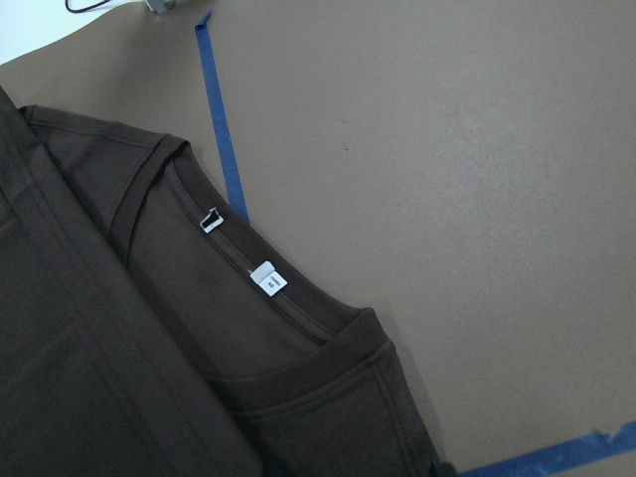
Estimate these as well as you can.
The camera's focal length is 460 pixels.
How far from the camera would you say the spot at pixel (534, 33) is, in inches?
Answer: 11.2 in
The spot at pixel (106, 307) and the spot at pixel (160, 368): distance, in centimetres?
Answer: 5.5 cm
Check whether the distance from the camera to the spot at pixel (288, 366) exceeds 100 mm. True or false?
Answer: true
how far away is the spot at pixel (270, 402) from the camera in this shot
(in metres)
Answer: 0.226 m
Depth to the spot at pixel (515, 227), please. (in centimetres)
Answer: 23.7 cm
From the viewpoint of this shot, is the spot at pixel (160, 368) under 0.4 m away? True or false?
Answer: true
